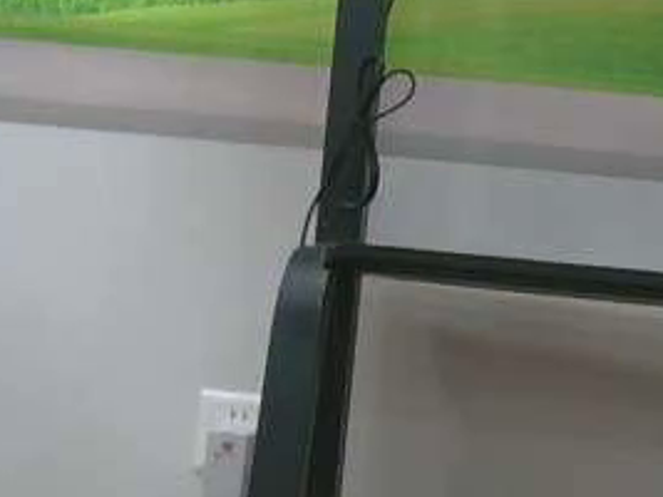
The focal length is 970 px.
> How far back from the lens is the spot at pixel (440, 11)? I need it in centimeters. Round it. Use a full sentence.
The spot at pixel (440, 11) is at a depth of 102 cm.
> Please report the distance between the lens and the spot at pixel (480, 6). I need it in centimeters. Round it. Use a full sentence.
The distance from the camera to the spot at pixel (480, 6) is 101 cm.
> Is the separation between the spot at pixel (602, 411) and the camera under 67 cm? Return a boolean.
false
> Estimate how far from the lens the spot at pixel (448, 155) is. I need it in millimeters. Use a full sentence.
Seen from the camera, the spot at pixel (448, 155) lies at a depth of 1009 mm.
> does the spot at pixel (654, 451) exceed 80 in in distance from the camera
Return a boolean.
false
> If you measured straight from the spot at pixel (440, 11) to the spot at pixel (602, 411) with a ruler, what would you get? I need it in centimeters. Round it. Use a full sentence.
The distance from the spot at pixel (440, 11) to the spot at pixel (602, 411) is 45 cm.
